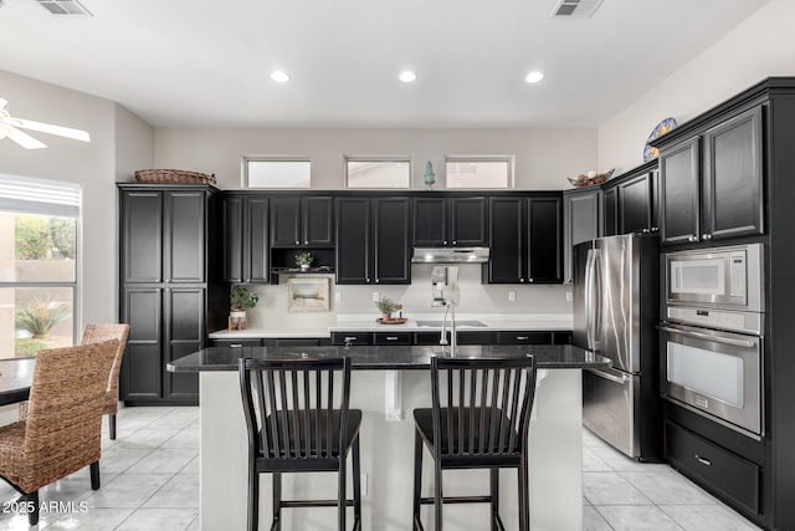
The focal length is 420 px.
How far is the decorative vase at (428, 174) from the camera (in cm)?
488.7
